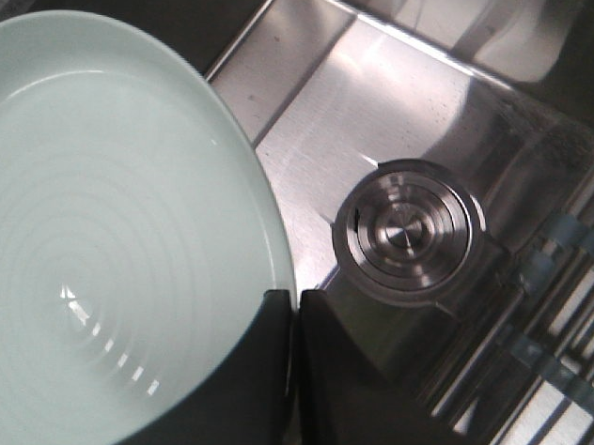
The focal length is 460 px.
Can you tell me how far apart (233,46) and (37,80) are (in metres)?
0.40

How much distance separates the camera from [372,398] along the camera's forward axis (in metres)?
0.07

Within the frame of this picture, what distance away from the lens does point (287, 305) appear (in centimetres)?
10.4

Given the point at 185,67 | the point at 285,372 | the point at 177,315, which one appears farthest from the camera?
the point at 177,315

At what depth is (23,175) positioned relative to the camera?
16.5 cm

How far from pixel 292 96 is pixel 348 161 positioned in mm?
104

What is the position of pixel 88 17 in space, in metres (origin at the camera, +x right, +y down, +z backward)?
(-0.061, -0.061, -0.136)

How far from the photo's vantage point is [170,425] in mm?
62

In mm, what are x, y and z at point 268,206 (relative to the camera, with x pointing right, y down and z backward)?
(-8, -5, -129)

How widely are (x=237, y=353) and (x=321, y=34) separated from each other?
0.50 m

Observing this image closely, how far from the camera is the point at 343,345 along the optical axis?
0.09 meters

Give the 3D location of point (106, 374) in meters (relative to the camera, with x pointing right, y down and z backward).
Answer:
(-0.062, 0.050, -0.154)

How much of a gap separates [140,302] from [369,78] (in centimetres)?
40.6

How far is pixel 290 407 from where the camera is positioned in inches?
4.27

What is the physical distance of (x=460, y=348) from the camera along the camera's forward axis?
1.034 feet

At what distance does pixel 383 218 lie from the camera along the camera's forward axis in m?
0.45

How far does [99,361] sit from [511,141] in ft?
1.32

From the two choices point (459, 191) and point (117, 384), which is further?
point (459, 191)

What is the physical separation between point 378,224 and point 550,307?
174 millimetres

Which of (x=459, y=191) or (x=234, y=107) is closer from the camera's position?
(x=459, y=191)

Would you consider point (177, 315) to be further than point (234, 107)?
No

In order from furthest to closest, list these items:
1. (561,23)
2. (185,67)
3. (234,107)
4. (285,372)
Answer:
1. (234,107)
2. (561,23)
3. (185,67)
4. (285,372)

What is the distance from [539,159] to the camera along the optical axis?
42.0cm
